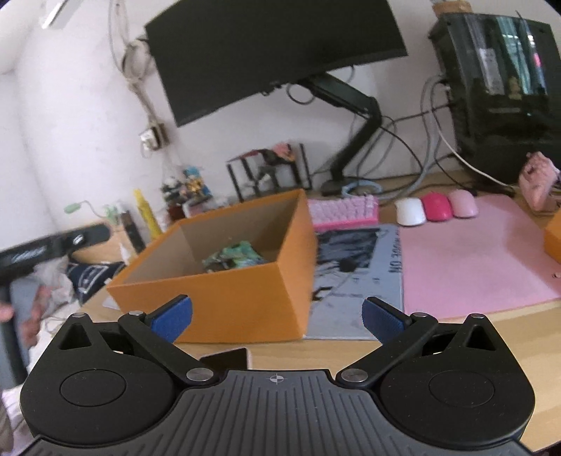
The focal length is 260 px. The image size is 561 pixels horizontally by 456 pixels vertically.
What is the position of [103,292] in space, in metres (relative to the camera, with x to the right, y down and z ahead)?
(-0.505, 0.165, 0.631)

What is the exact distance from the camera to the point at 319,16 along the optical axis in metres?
0.402

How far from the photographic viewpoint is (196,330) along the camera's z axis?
1.112 ft

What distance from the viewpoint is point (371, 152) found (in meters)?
0.735

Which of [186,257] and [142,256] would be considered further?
[186,257]

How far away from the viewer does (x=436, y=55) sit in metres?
0.511

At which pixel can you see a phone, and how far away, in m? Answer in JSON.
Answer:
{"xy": [228, 358], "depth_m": 0.305}

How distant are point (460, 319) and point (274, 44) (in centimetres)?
59.8

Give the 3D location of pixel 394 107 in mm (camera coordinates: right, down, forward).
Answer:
(334, -368, 641)

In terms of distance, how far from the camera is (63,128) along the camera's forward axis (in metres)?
1.182

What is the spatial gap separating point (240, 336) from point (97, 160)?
139.9 centimetres

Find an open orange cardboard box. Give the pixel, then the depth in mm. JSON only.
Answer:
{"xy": [231, 302], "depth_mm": 296}

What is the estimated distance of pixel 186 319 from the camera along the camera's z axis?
0.118m

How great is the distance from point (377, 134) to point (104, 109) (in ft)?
4.070

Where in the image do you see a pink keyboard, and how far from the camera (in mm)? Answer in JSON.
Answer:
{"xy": [345, 209], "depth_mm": 572}

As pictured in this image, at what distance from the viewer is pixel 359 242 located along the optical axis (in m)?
0.474

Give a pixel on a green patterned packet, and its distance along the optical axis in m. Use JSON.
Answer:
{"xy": [235, 258], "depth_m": 0.438}

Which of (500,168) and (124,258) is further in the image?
(124,258)

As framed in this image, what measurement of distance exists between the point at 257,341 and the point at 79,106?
1.579 m

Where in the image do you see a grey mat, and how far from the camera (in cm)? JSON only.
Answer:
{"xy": [358, 277], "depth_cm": 38.4}

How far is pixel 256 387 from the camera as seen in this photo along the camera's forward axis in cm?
5.3

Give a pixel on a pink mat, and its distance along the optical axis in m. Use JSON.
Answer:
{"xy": [470, 260], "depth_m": 0.320}

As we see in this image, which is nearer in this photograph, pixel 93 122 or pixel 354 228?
pixel 354 228
